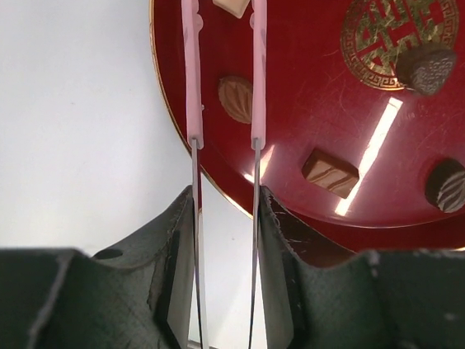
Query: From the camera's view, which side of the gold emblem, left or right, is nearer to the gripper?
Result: left
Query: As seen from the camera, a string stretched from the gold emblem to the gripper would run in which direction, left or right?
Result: left
